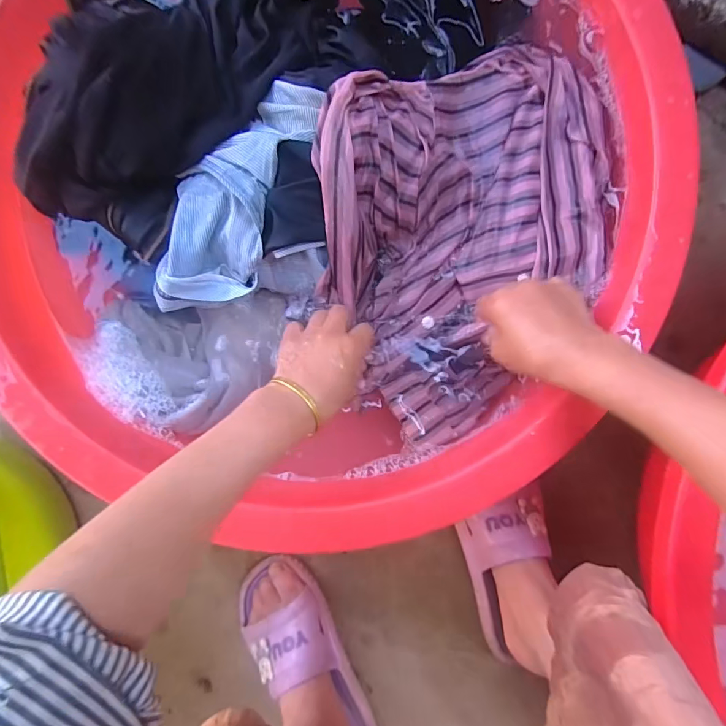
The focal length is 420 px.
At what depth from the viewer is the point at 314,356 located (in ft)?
1.18

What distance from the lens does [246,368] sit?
437mm

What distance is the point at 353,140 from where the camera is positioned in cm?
34.2

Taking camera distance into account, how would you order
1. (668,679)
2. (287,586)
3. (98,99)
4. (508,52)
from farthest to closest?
(287,586), (508,52), (98,99), (668,679)

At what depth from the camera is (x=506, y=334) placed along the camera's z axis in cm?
34.0

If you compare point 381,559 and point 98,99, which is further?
point 381,559

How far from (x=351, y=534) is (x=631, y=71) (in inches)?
19.23

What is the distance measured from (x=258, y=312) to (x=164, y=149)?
162mm

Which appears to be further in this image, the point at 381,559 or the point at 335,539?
the point at 381,559

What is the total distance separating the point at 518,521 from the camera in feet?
1.49

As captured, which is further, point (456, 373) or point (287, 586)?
point (287, 586)

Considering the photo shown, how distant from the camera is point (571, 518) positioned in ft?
1.69

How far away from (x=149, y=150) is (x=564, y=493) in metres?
0.58

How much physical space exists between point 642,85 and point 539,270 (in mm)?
181

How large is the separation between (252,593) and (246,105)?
53.0 cm

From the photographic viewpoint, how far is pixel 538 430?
0.36 m

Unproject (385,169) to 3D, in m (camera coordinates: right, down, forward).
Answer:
(0.020, -0.170, 0.369)

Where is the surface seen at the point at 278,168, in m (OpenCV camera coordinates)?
(-0.073, -0.166, 0.359)

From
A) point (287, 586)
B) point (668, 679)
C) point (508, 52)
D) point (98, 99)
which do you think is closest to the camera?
point (668, 679)

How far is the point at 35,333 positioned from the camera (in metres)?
0.41

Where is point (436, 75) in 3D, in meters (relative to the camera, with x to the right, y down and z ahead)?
(0.071, -0.279, 0.406)

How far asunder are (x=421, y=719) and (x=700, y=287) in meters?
0.64

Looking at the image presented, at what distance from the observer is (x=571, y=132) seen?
403 mm
